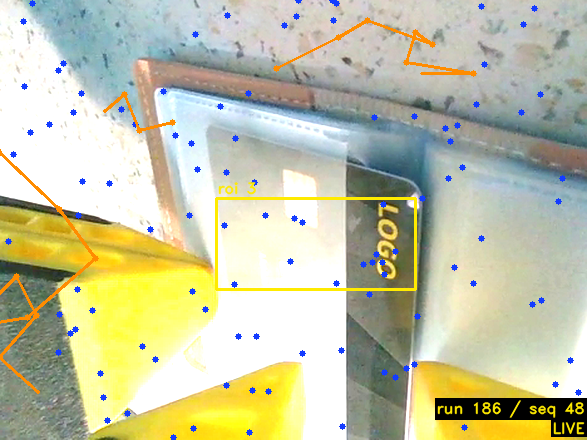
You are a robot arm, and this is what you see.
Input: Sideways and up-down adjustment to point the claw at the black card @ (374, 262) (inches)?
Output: 0.1 inches right, then 0.8 inches up
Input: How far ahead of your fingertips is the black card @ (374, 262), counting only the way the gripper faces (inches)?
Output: roughly 0.4 inches
